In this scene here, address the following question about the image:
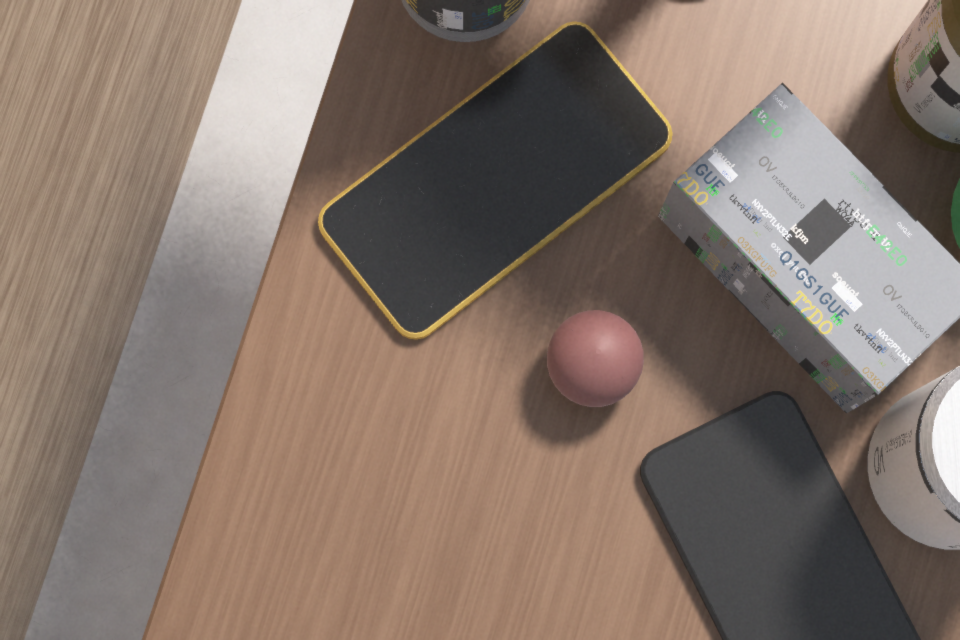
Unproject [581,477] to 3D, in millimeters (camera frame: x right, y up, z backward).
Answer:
(46, -71, -874)

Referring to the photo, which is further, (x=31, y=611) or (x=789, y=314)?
(x=31, y=611)

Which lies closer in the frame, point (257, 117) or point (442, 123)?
point (442, 123)

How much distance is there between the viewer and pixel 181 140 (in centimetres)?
175.7

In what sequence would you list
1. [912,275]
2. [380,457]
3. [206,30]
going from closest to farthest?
[912,275], [380,457], [206,30]

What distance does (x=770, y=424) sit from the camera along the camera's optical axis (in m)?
0.87

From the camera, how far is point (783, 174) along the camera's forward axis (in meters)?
0.82

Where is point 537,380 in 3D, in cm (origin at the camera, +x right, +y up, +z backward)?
(2.6, -2.7, -88.1)

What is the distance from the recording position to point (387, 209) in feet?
2.90

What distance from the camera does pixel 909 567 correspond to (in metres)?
0.87

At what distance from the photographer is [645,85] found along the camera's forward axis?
0.90 metres

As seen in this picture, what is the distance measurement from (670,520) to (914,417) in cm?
12.7

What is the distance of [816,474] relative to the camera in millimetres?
867

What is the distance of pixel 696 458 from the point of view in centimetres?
86.7

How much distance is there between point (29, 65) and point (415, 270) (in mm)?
477

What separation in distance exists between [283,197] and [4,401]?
17.29 inches

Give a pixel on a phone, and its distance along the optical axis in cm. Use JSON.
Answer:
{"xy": [494, 180], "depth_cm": 88.7}

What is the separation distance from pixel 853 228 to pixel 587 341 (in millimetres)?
123
